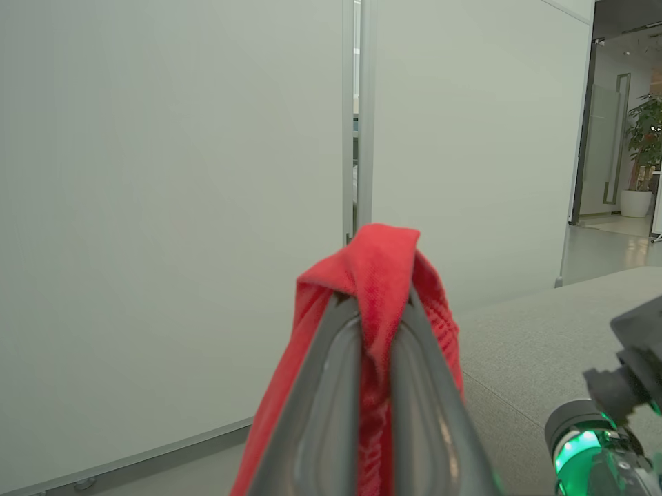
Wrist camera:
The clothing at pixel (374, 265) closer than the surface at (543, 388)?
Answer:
Yes.
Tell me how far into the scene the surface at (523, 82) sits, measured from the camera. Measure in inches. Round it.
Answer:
41 in or so.
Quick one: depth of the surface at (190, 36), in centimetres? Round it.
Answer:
Around 67 cm.
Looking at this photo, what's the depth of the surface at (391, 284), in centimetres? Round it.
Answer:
Its depth is about 8 cm.
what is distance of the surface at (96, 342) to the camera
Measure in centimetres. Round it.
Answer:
That's 70 cm.
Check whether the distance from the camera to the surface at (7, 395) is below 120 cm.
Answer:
Yes.
